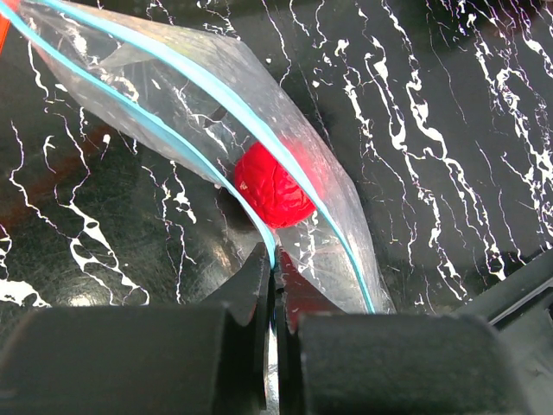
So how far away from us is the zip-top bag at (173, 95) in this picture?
26.8 centimetres.
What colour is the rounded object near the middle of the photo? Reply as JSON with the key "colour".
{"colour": "red"}
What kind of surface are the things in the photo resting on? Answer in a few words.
A dark, white-veined marble-look surface
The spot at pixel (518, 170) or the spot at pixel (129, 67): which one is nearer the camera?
The spot at pixel (129, 67).
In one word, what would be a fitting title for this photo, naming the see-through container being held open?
Bag
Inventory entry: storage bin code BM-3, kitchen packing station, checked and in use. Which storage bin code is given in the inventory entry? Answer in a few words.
BM-3
